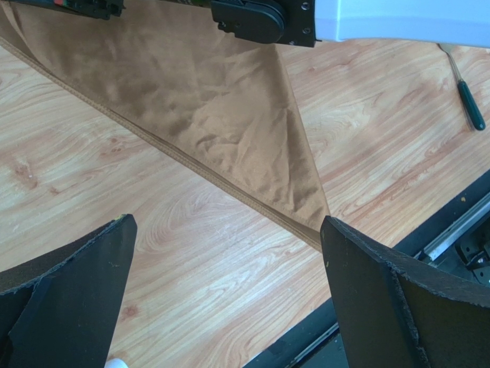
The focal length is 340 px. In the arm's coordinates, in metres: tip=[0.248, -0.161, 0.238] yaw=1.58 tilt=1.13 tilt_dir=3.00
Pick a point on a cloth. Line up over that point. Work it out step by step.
Cloth: pixel (190, 84)
Where the gripper would land: (166, 245)
Error right in the image ≈ 0.018 m
Error up in the image ≈ 0.187 m
Image right, in the arm's axes = (cos(yaw), sin(yaw)) = (cos(1.58), sin(1.58)) = (-0.009, 1.000)
Image up, in the arm's axes = (-sin(yaw), cos(yaw)) = (-1.000, -0.009)
Move = error right · image right + error up · image up = 0.018 · (-0.009, 1.000) + 0.187 · (-1.000, -0.009) = (-0.187, 0.016) m
Goal = tip + move = (0.248, -0.161) + (-0.187, 0.016) = (0.061, -0.145) m
Distance to move = √((-0.187)² + 0.016²) = 0.188 m
Lined up already (within 0.02 m)? 0.188 ≥ 0.02, so no
